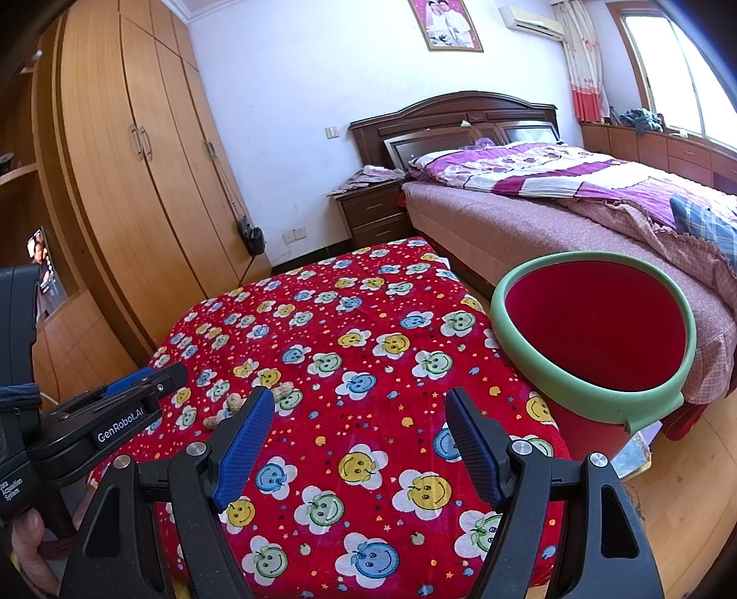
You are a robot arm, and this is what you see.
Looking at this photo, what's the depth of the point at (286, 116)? Around 1.61 m
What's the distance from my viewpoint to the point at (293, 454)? Around 0.21 m
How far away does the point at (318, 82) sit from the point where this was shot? Around 1.52 m
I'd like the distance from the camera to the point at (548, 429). Around 0.16 m
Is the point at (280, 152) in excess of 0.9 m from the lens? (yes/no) Yes
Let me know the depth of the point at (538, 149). Around 1.53 m
